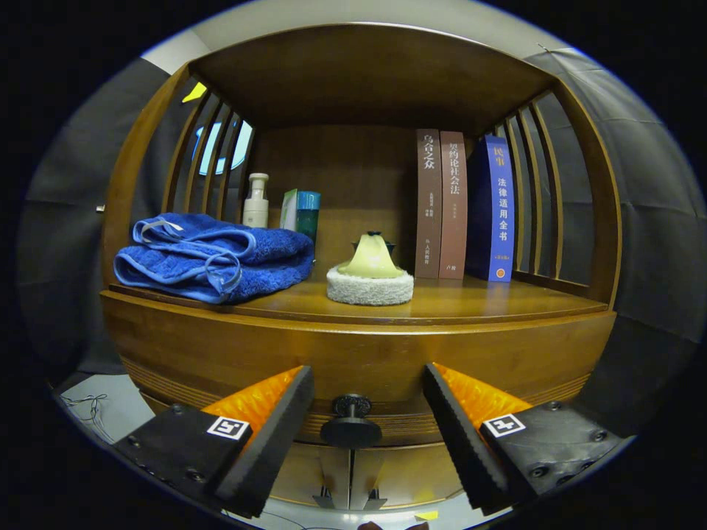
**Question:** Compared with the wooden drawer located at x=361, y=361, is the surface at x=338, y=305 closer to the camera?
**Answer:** no

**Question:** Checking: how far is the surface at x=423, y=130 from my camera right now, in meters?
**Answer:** 0.307 meters

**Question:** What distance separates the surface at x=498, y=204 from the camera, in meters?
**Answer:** 0.293 meters

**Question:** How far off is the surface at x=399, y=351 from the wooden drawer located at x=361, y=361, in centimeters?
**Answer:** 2.3 centimeters

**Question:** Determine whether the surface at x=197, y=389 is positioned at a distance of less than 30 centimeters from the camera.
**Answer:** yes

